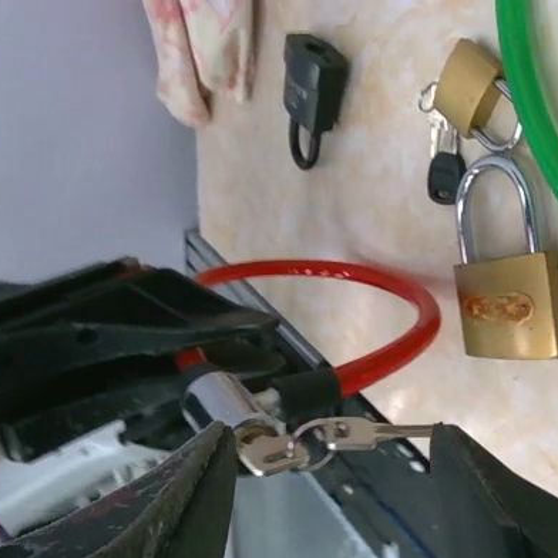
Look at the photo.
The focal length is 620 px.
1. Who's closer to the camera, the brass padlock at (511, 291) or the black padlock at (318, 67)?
The brass padlock is nearer.
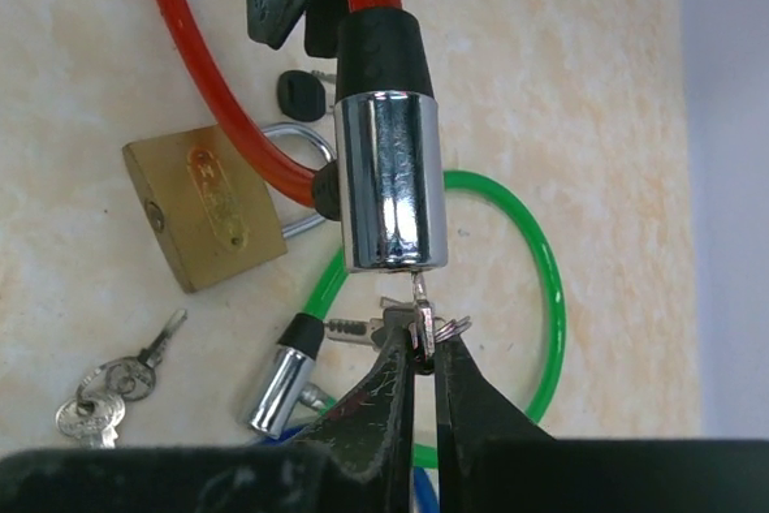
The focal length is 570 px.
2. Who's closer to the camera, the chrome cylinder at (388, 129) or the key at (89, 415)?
The chrome cylinder is nearer.
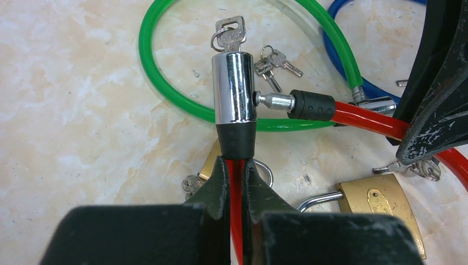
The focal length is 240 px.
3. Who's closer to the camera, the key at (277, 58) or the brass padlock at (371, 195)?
The brass padlock is nearer.
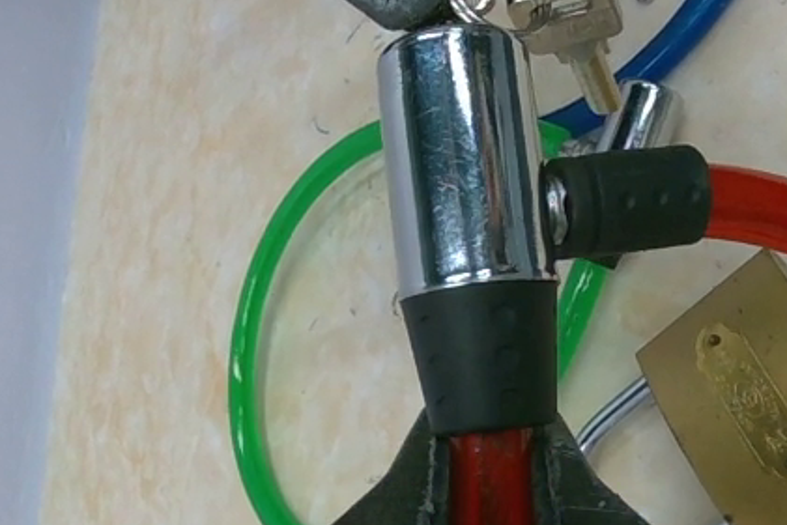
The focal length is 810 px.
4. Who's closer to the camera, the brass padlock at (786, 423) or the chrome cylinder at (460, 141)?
The chrome cylinder is nearer.
